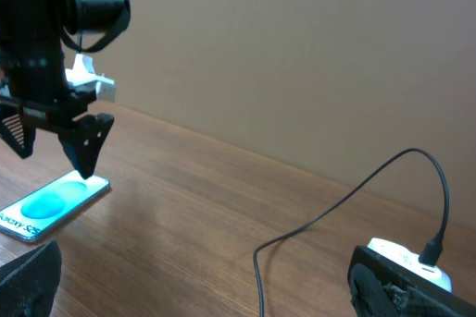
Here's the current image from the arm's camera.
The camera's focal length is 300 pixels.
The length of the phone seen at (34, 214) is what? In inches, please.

~5.7 in.

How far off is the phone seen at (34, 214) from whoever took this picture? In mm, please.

~357 mm.

